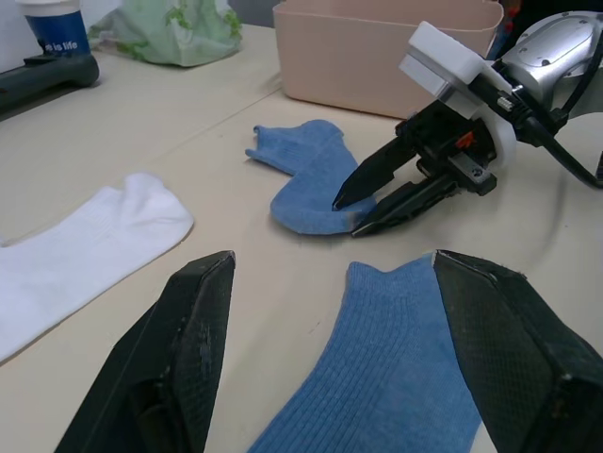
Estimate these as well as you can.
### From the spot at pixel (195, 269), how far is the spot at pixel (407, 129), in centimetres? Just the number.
21.1

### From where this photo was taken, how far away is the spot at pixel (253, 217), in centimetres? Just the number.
28.5

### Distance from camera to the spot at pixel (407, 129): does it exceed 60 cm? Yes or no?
No

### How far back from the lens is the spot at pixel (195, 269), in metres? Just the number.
0.078

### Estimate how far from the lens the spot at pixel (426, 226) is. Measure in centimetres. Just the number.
27.3

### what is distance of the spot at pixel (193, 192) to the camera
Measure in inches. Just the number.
12.3

